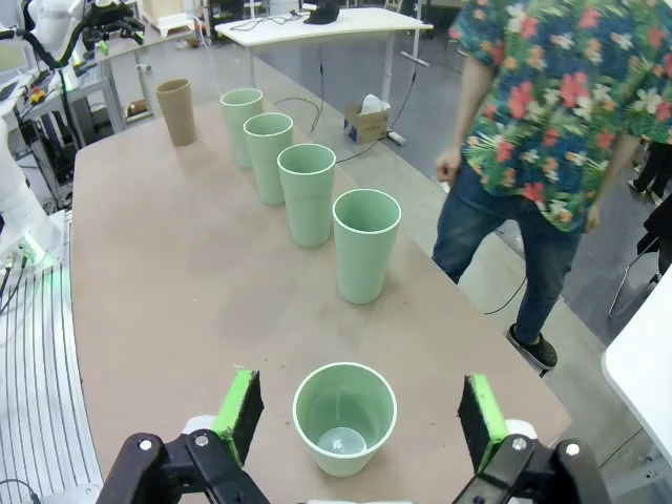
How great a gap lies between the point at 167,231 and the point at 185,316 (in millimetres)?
214

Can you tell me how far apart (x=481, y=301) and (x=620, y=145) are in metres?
1.177

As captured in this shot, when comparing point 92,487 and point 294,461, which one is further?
point 92,487

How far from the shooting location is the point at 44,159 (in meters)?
1.891

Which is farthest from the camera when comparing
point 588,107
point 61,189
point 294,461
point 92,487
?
point 61,189

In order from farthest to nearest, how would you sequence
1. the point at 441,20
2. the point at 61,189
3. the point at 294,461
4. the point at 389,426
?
the point at 441,20 > the point at 61,189 > the point at 294,461 > the point at 389,426

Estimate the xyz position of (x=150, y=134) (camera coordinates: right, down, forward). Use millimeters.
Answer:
(-530, -375, 942)

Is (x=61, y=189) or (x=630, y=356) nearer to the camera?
(x=630, y=356)

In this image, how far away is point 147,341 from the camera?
0.521 m

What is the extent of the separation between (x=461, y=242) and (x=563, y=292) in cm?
114.7

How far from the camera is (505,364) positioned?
500mm

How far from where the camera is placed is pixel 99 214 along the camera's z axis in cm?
71.7

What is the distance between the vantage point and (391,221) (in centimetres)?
49.5

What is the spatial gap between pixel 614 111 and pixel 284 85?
335.5 centimetres

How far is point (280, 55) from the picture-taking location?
13.283ft

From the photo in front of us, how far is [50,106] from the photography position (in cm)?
168.4

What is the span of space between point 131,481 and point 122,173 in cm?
93.8

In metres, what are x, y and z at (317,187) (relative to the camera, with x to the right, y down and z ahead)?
(-0.027, -0.116, 0.548)

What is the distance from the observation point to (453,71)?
3.798 metres

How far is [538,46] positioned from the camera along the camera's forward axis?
580 mm

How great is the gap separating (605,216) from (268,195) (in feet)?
8.395

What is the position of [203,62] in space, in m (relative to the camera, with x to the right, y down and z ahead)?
(-1.559, -2.392, 3.787)

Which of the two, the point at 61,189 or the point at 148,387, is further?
the point at 61,189
